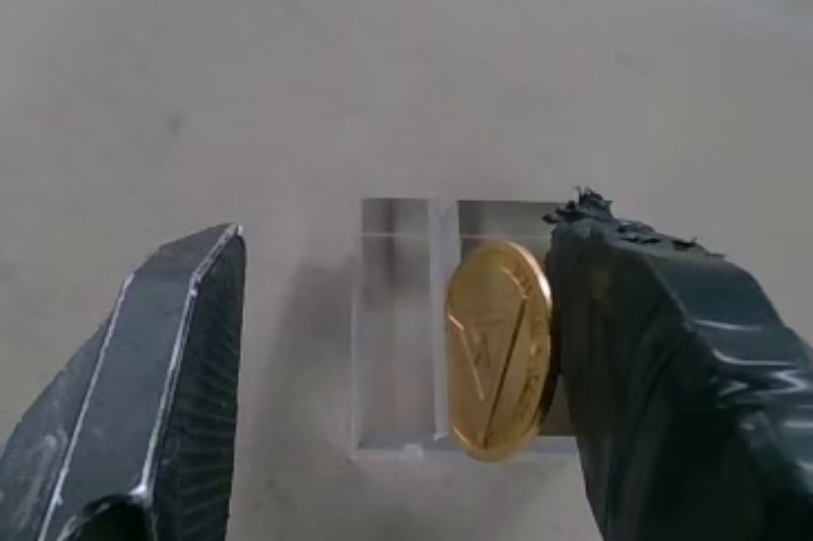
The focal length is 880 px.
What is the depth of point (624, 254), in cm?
8.1
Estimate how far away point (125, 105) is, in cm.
13.9
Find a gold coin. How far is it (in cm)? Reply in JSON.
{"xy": [497, 292], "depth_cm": 9.7}
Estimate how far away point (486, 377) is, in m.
0.097
